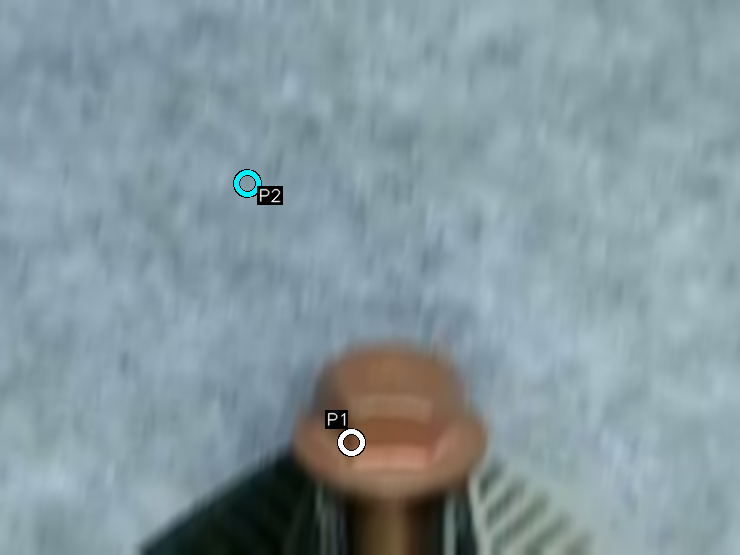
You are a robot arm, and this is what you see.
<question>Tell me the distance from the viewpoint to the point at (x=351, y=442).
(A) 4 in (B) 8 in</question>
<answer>A</answer>
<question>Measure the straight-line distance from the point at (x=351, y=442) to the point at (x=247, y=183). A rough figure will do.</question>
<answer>1 in.</answer>
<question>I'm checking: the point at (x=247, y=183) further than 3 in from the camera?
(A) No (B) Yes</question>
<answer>B</answer>
